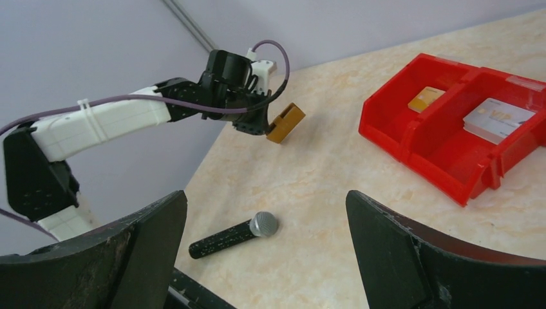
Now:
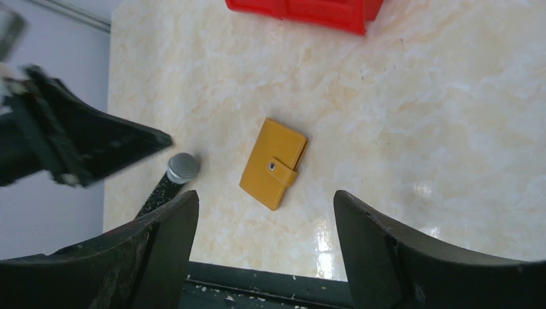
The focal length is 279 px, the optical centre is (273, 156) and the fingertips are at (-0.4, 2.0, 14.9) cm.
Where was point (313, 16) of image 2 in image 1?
[426, 173]
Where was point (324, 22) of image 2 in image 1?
[434, 182]
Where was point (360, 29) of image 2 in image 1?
[462, 202]
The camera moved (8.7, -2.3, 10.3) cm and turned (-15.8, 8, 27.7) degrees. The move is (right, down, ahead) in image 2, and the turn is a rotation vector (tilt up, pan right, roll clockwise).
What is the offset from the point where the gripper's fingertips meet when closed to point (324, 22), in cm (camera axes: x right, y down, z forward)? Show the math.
Same point in image 1: (434, 182)
Lens distortion: small
With the camera's turn undone = (434, 182) rotated by (15.8, -8, -27.7) degrees = (369, 40)
Shift in x = 369 − 324 = 45 px
Pixels from centre = 369 − 273 = 96 px
Depth = (focal length × move right − pixels from centre × move ahead) ÷ shift = (279 × 8.7 − 96 × 10.3) ÷ 45 = (2427.3 − 988.8) ÷ 45 = 1438.5 ÷ 45 = 32.0 cm
Right of the camera ≈ 6.0 cm
Down from the camera ≈ -15.4 cm
Offset = (right, down, depth) − fingertips = (6.0, -15.4, 32.0) − (-0.4, 2.0, 14.9) = (6.4, -17.4, 17.1) cm
Between the fingers? no
